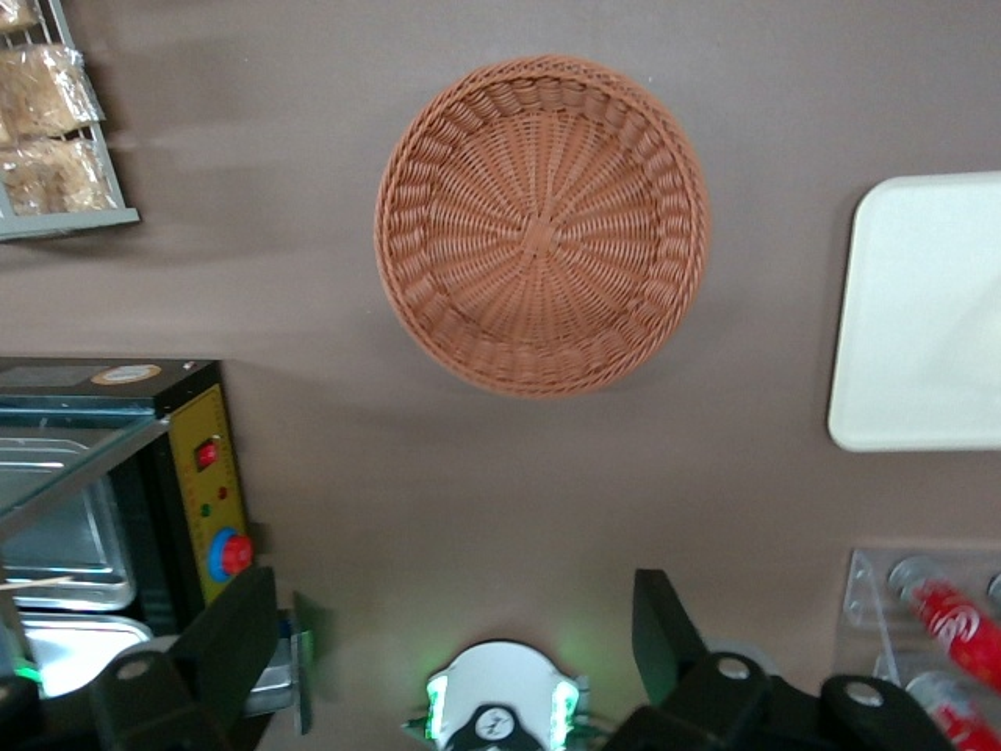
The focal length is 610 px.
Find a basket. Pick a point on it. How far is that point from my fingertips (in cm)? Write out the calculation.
Where the fingertips would meet: pixel (459, 578), depth ~ 16.3 cm
Basket: pixel (543, 207), depth ~ 56.1 cm
Forward = object depth - fingertip depth = 56.1 - 16.3 = 39.8 cm
Right of the fingertips ~ 4.8 cm
Down from the fingertips ~ -21.5 cm
Distance = sqrt(forward**2 + right**2 + down**2) = sqrt(39.8**2 + 4.8**2 + (-21.5)**2) = 45.5 cm
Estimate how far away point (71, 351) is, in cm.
66.5
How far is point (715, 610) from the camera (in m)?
0.71
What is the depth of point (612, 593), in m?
0.71
